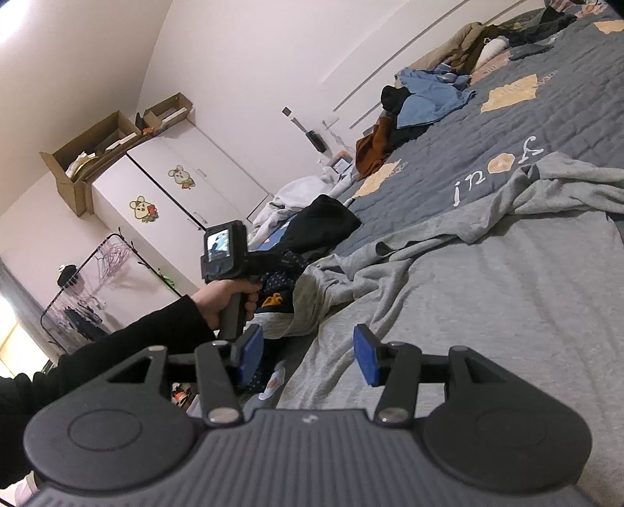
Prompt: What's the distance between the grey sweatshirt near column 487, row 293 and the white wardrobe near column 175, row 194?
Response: ~233 cm

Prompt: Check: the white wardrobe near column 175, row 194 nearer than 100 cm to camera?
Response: Nope

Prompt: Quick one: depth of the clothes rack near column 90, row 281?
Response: ~190 cm

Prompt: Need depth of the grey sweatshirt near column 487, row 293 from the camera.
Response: ~27 cm

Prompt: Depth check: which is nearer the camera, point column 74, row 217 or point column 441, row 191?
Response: Point column 441, row 191

